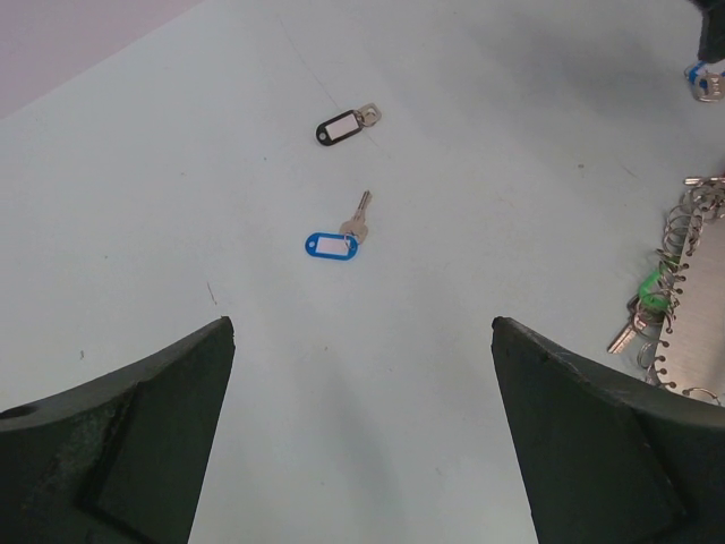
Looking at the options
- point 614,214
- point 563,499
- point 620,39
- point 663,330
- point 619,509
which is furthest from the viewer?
point 620,39

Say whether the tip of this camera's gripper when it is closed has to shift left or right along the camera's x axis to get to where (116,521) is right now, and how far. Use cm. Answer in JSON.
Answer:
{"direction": "left", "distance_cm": 4.4}

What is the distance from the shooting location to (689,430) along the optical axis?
58 millimetres

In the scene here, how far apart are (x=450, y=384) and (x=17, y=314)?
0.436m

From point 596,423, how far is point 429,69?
41.9 centimetres

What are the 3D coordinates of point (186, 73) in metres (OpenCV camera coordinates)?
(-0.209, -0.235, 0.510)

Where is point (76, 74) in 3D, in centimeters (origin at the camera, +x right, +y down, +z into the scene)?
(-36.5, -25.4, 55.2)

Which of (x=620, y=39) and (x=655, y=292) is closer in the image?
(x=655, y=292)

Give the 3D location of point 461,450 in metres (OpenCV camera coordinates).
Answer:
(0.067, 0.123, 0.310)

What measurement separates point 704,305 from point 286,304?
31.3 centimetres

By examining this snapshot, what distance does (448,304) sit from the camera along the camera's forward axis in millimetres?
349

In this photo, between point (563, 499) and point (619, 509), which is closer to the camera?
point (619, 509)

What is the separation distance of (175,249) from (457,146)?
0.284m

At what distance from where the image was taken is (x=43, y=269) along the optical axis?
45.9 cm

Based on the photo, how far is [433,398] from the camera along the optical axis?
32.7 cm

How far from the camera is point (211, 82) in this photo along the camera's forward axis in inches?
19.53

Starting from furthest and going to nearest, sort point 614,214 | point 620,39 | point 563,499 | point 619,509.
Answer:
1. point 620,39
2. point 614,214
3. point 563,499
4. point 619,509

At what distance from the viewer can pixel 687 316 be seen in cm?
30.4

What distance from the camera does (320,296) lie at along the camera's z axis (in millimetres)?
376

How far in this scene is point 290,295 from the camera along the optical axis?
1.256 feet

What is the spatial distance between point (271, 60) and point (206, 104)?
0.284 ft

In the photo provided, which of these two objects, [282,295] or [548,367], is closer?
[548,367]

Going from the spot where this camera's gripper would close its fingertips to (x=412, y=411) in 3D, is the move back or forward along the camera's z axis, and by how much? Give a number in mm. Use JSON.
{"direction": "forward", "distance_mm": 177}

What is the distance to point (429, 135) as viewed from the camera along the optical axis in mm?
406

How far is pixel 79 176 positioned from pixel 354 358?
1.271 ft

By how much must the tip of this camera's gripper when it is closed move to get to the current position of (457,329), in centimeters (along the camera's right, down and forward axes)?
(7.2, 2.3, 19.1)

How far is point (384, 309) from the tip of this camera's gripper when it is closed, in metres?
0.210
